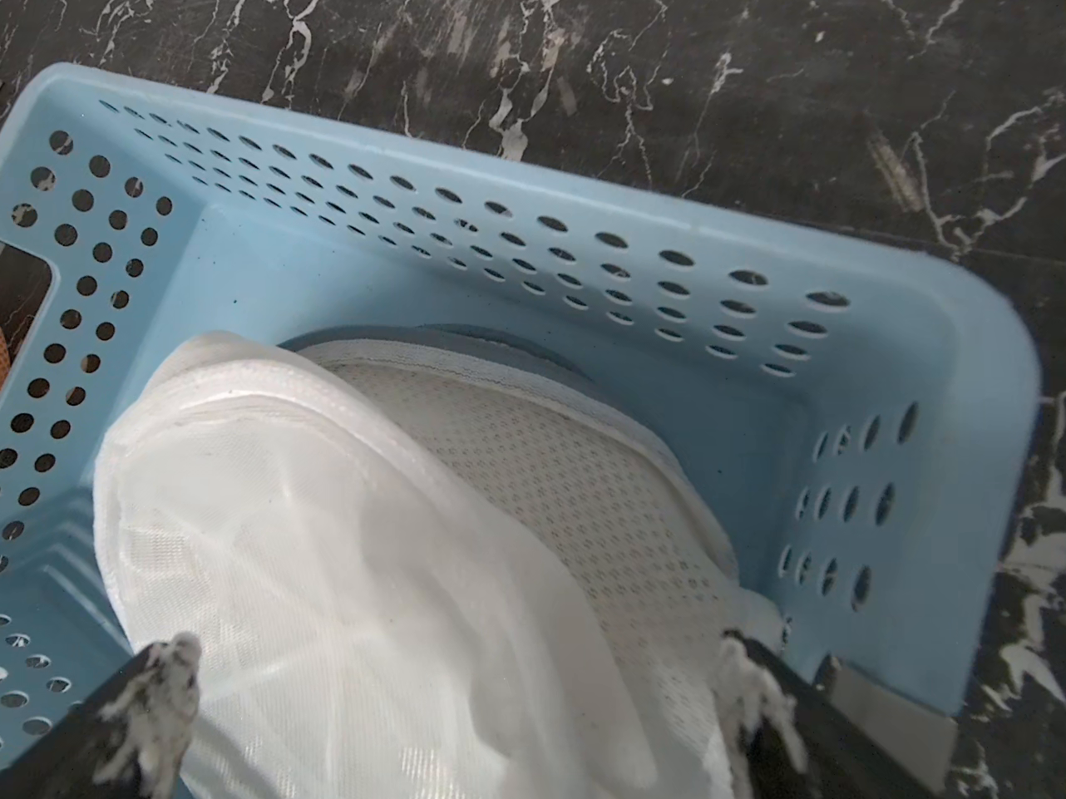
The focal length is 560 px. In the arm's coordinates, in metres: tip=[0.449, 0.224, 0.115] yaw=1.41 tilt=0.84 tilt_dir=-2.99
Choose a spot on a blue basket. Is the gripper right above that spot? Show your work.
Blue basket: at (831, 370)
Where the gripper would land: (489, 652)
Gap right in the image ≈ 0.080 m
Gap up in the image ≈ 0.059 m
Image right, in the arm's axes = (cos(yaw), sin(yaw)) = (cos(1.41), sin(1.41)) = (0.160, 0.987)
Image up, in the arm's axes = (-sin(yaw), cos(yaw)) = (-0.987, 0.160)
Move = gap right × image right + gap up × image up = 0.080 × (0.160, 0.987) + 0.059 × (-0.987, 0.160) = (-0.045, 0.088) m
Goal = tip + move = (0.449, 0.224) + (-0.045, 0.088) = (0.404, 0.312) m
Distance to move = √((-0.045)² + 0.088²) = 0.099 m
Lined up (within 0.02 m)? 0.099 ≥ 0.02, so no
